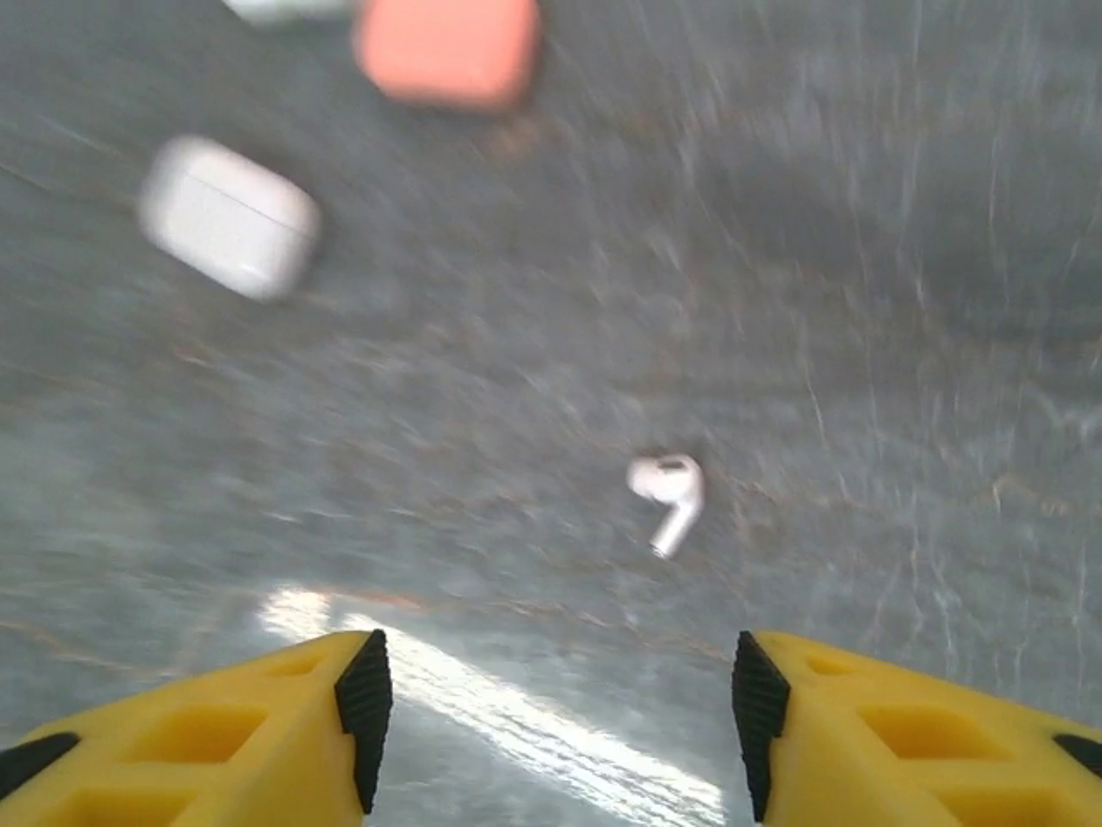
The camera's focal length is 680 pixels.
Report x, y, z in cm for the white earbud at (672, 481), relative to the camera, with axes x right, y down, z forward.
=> (3.5, 2.3, 20.8)
